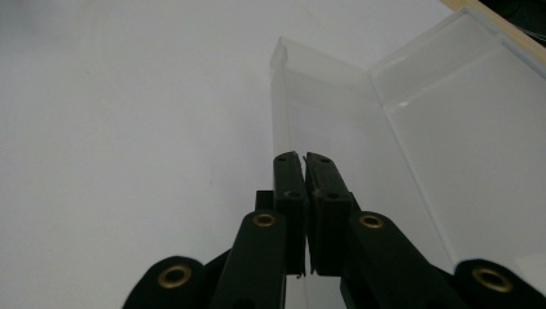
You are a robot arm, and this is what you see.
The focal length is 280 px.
Distance of the point at (98, 238) from the lens? (in centimetres)

approx. 15.3 centimetres

How far does the point at (106, 126) lie from the point of view of this shot? (in centimetres)

approx. 18.8 centimetres

Would you say the point at (223, 215) lies more than 7.8 centimetres from where the camera is? Reply YES or NO.

YES

